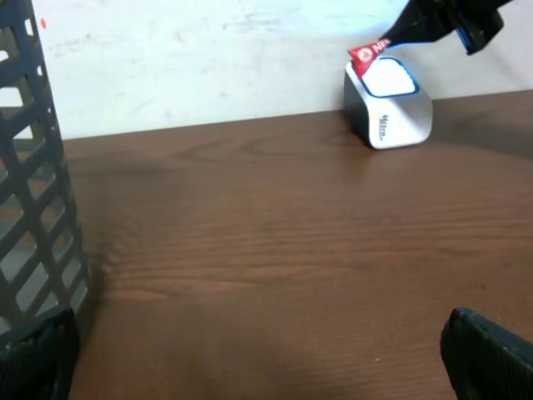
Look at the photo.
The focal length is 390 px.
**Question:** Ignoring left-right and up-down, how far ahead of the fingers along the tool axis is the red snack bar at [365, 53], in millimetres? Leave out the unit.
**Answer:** 378

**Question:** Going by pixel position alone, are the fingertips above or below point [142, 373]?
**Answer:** Above.

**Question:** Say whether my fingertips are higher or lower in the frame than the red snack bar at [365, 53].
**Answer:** Lower.

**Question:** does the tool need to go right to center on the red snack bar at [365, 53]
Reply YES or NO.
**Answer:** YES.

